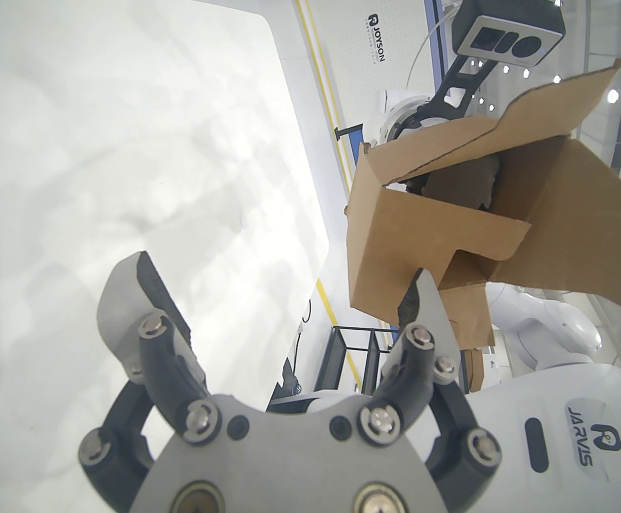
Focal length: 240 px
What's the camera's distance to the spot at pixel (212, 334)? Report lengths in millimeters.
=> 315 mm.
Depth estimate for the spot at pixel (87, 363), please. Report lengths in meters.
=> 0.178 m.
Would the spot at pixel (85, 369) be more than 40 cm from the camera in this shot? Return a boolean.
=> False
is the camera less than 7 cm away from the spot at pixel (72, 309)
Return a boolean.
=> False
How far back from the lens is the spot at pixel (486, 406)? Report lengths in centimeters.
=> 38.5 cm.
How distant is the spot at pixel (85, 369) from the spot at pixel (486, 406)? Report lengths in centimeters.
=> 53.9 cm.
